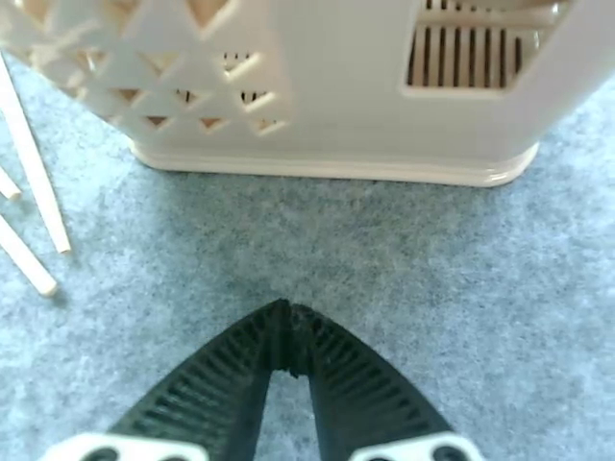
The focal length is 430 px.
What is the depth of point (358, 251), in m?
0.14
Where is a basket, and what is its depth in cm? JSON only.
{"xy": [327, 106], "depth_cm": 10.4}
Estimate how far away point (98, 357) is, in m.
0.14
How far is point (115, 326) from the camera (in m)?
0.15
